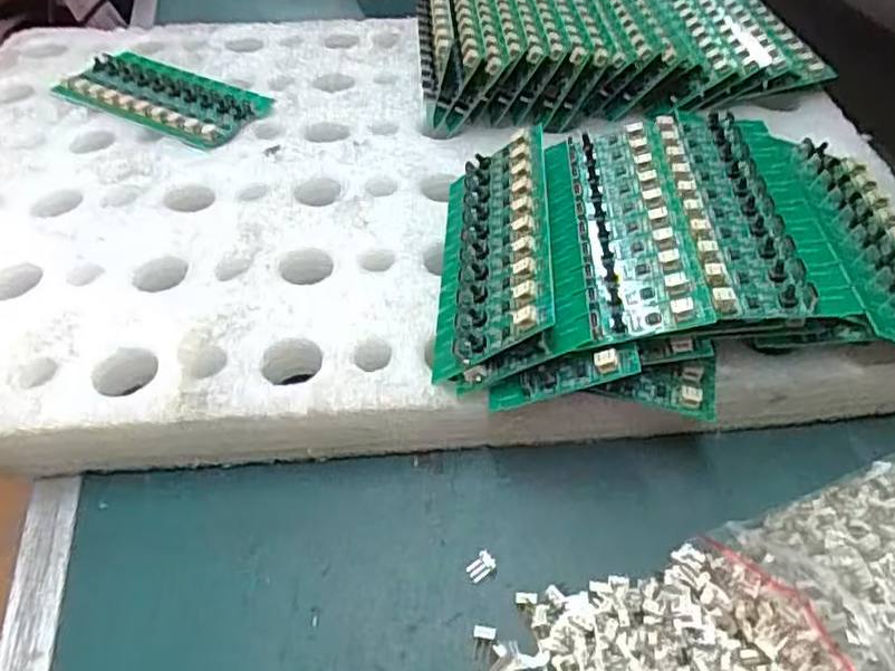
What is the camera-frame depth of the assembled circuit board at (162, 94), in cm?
47.7
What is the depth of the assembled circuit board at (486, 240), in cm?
34.5
